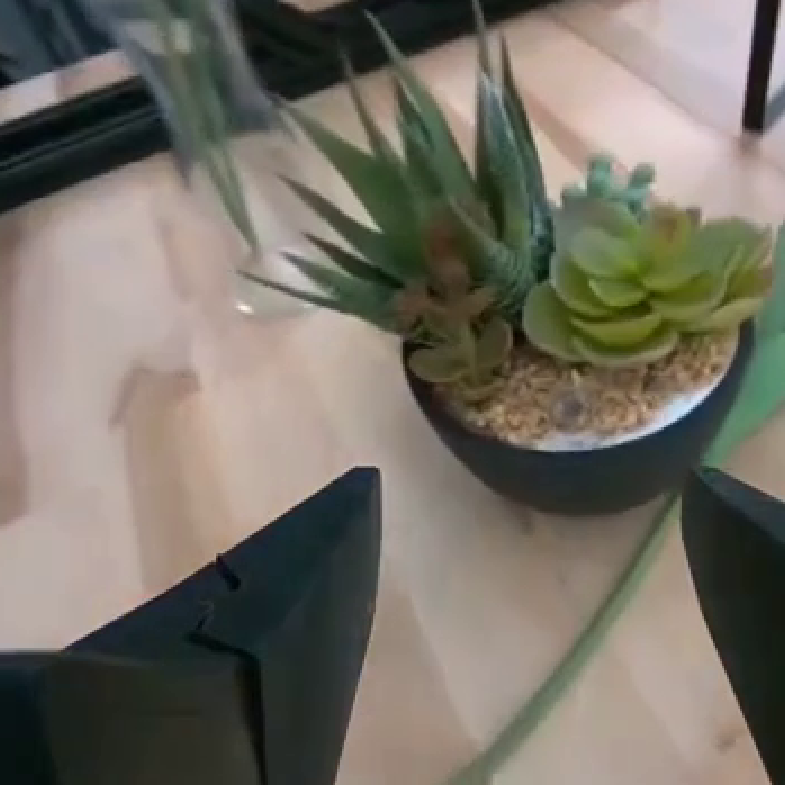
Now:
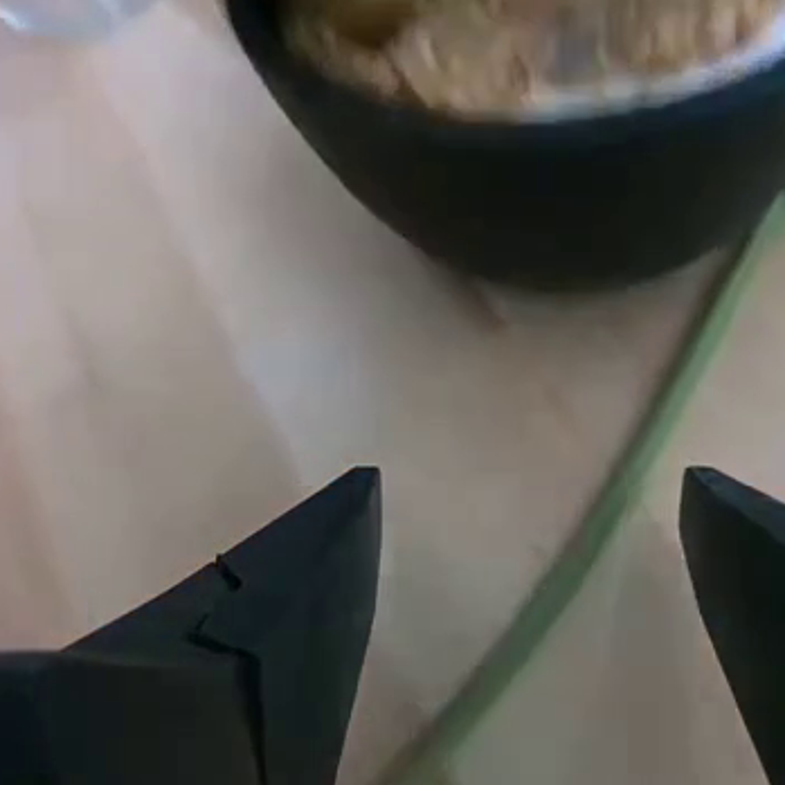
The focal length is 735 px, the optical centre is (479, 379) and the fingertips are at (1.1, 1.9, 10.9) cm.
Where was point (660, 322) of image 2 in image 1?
[626, 538]
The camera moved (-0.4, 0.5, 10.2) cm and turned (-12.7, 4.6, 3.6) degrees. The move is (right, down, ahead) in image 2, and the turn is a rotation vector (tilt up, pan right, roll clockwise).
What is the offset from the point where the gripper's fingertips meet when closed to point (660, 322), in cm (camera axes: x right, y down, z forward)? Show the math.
Same point in image 1: (626, 538)
Lens distortion: small
Corrected for the turn = (626, 538) rotated by (12.7, -4.6, -3.6) degrees = (567, 364)
Parallax in x = 567 - 660 = -93 px
Pixels from centre = 567 - 479 = 88 px
Depth = (focal length * move right - pixels from centre * move ahead) / parallax = (735 * (-0.4) - 88 * 10.2) / (-93) = (-294 - 897.6) / (-93) = -1191.6 / (-93) = 12.8 cm
Right of the camera = (x - centre x) * depth / focal length = (660 - 479) * 12.8 / 735 = 3.2 cm
Down from the camera = (y - centre y) * depth / focal length = (322 - 379) * 12.8 / 735 = -1.0 cm
From the fingertips = (right, down, depth) - fingertips = (3.2, -1.0, 12.8) - (1.1, 1.9, 10.9) = (2.1, -2.9, 1.9) cm
Between the fingers? no
